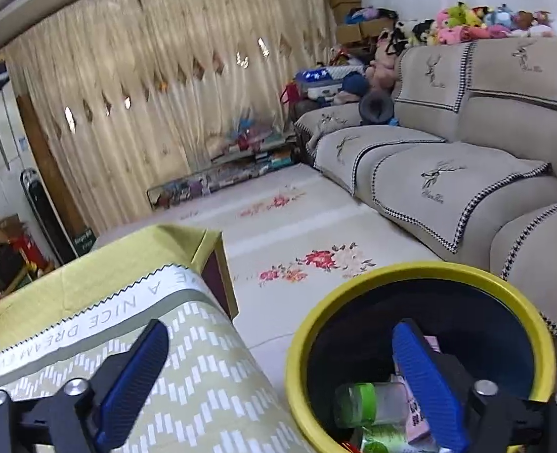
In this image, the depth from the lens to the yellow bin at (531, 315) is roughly 0.20 m.
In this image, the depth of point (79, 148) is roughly 2.40 m.
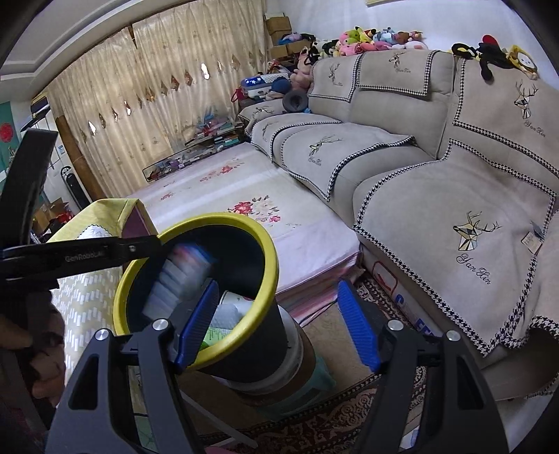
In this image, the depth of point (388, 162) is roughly 0.78 m.
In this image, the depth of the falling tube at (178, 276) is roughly 0.32 m.
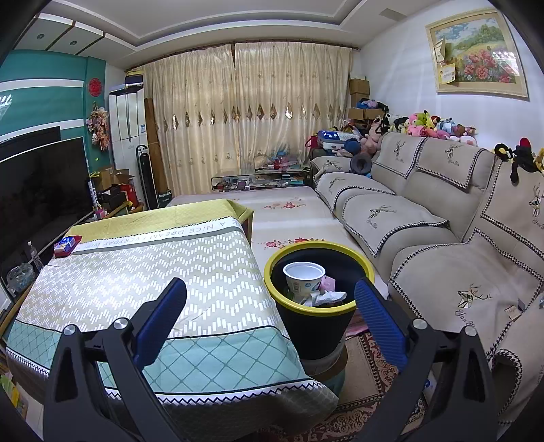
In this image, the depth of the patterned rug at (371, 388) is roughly 0.63 m.
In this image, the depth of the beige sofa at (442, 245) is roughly 0.78 m.
